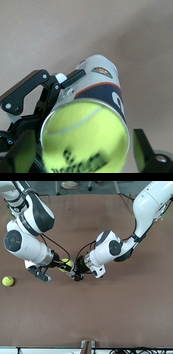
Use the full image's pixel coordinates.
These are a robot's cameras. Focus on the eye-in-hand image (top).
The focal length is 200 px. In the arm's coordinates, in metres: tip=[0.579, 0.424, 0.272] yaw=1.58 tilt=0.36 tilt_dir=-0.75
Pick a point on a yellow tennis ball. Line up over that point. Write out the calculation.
Yellow tennis ball: pixel (85, 145)
Going straight down, the gripper lands at: (84, 135)
Offset right in the picture ~ 0.007 m
Offset up in the picture ~ 0.010 m (as if seen from straight overhead; perspective puts the point's pixel below the landing spot)
Picture right, in the arm's axes = (cos(yaw), sin(yaw)) = (cos(1.58), sin(1.58)) = (-0.009, 1.000)
Picture up, in the arm's axes = (-sin(yaw), cos(yaw)) = (-1.000, -0.009)
Move = offset right * picture right + offset up * picture up = 0.007 * (-0.009, 1.000) + 0.010 * (-1.000, -0.009) = (-0.010, 0.007) m
New position = tip + move = (0.579, 0.424) + (-0.010, 0.007) = (0.569, 0.431) m
Length of the move = sqrt((-0.010)**2 + 0.007**2) = 0.012 m
Lined up already (within 0.02 m)? 0.012 < 0.02, so yes
